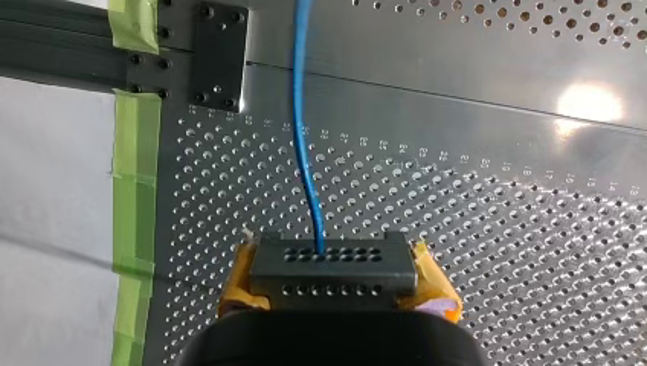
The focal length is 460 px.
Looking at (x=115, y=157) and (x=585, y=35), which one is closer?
(x=585, y=35)

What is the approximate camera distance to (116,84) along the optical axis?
482 mm

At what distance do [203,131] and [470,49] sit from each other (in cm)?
27.5

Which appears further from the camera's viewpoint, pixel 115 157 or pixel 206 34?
pixel 115 157

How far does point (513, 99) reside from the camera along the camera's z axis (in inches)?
16.83

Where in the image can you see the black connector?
[333,276]

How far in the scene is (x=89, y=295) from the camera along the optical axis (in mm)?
563

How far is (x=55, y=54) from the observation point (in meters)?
0.483

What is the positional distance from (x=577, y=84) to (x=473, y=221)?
6.15 inches

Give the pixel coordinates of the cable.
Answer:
(304, 153)

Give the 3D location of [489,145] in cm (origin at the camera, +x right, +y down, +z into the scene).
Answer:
(15.7, -4.8, 44.2)

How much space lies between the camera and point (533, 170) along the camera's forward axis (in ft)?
1.452

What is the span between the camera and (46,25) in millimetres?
475

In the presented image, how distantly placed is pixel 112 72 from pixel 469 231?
40.3 cm

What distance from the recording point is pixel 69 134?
50.5 cm

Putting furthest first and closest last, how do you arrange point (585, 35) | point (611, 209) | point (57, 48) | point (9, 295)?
point (9, 295) → point (57, 48) → point (611, 209) → point (585, 35)

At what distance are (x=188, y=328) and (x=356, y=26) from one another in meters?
0.392

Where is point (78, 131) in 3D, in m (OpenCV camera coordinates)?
(-0.269, -0.070, 0.502)

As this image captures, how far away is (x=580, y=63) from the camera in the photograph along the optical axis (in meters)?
0.410
